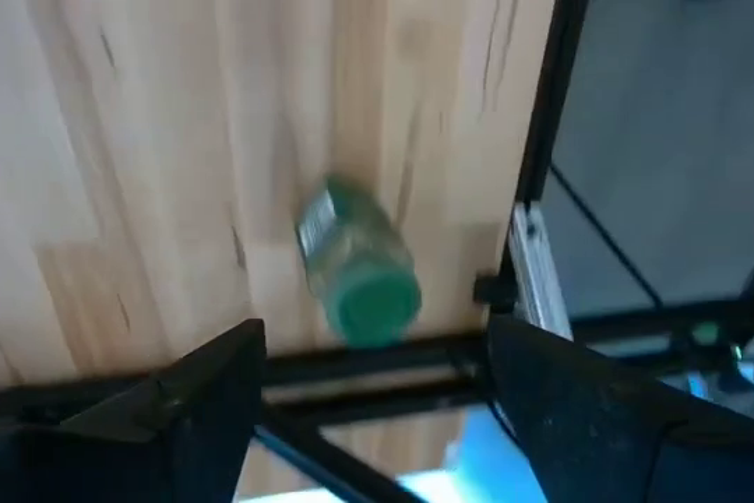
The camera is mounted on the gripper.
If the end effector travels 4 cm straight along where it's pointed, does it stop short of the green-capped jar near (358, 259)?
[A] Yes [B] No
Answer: [A]
